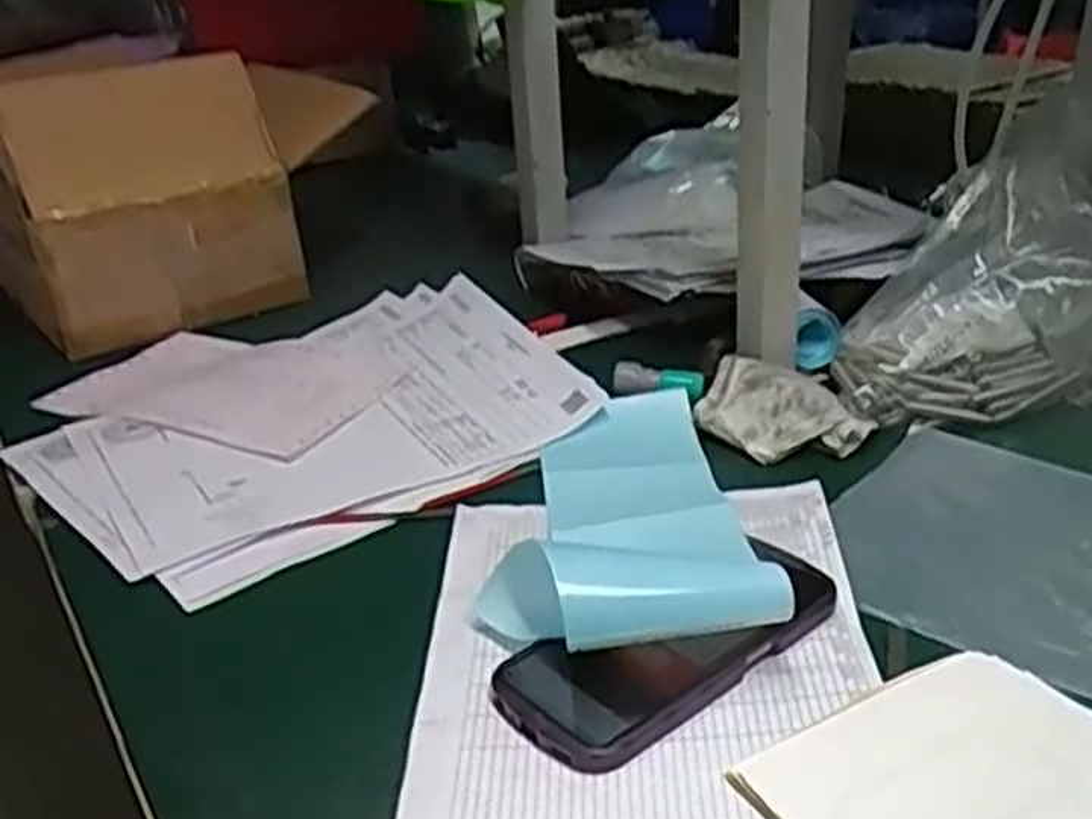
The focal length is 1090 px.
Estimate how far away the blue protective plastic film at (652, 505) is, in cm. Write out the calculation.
Edge pixels: (471, 606), (794, 604)
Actual span: about 17.5 cm
Span in the image = sqrt((794 - 471)^2 + (606 - 604)^2) = 323 px
Distance = focal length * actual span / span in the image = 1090 * 17.5 / 323 = 59.1 cm
